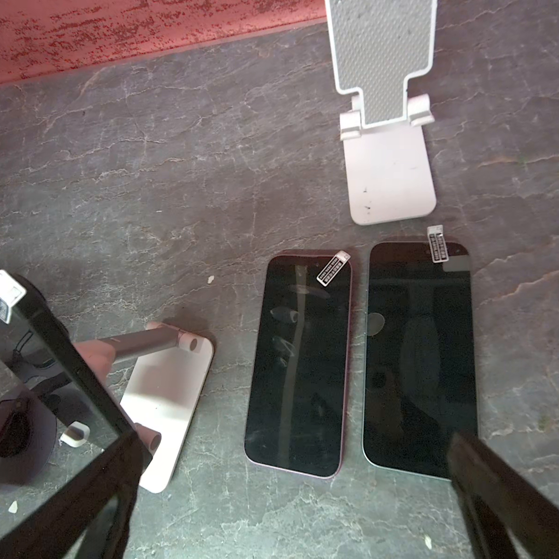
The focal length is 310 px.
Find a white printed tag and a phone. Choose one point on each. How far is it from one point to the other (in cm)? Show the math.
White printed tag: pixel (340, 259), depth ≈ 24.9 cm
Phone: pixel (297, 392), depth ≈ 23.0 cm
Gap across the image ≈ 9.8 cm
Depth gap = 24.9 - 23.0 = 1.9 cm
Distance = √(gap across the image² + depth gap²) = √(9.8² + 1.9²) = 10.0 cm
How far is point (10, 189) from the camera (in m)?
0.396
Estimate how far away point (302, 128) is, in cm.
31.1
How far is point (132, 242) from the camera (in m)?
0.320
